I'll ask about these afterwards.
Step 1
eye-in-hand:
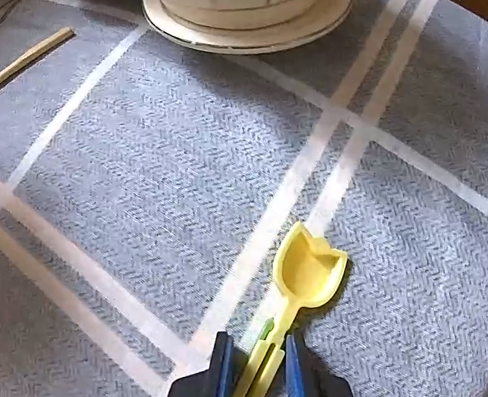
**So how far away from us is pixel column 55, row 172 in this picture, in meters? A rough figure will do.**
about 0.16 metres

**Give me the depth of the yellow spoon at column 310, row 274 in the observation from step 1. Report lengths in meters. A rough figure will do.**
about 0.13 metres

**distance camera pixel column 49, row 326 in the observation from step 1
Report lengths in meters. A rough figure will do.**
about 0.13 metres

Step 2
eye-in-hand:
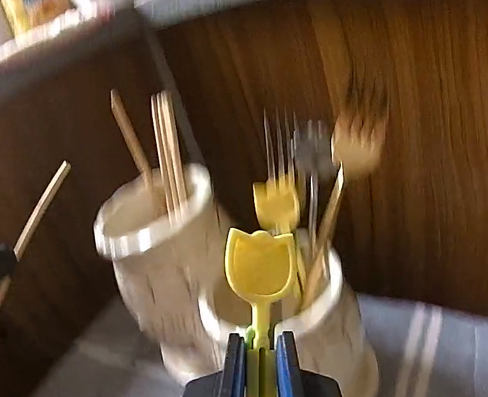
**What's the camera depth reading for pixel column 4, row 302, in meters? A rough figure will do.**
about 0.40 metres

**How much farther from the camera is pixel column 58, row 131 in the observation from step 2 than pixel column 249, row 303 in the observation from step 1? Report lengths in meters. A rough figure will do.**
0.31 metres

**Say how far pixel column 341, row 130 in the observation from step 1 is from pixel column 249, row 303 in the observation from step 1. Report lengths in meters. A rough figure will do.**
about 0.08 metres

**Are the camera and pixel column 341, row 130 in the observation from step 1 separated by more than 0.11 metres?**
yes

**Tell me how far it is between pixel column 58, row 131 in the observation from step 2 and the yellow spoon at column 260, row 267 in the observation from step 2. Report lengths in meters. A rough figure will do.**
about 0.40 metres

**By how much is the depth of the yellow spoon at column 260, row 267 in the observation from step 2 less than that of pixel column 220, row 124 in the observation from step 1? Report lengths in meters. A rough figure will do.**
0.04 metres

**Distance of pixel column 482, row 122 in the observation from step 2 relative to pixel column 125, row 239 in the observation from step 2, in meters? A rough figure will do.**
about 0.27 metres

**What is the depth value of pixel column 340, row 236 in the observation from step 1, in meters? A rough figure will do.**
about 0.14 metres

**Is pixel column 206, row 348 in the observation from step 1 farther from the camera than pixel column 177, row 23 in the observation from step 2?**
no

